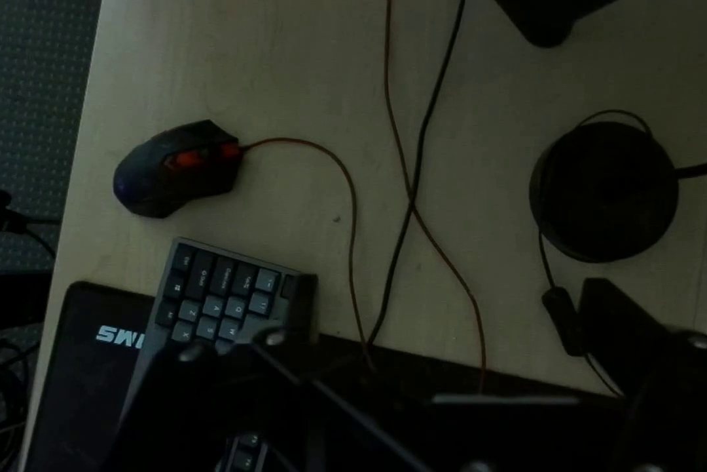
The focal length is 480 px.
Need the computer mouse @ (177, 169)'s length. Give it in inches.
Somewhere around 4.6 in.

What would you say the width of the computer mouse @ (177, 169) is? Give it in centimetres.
It measures about 6.2 cm.

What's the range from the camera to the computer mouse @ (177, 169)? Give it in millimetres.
It's roughly 406 mm from the lens.

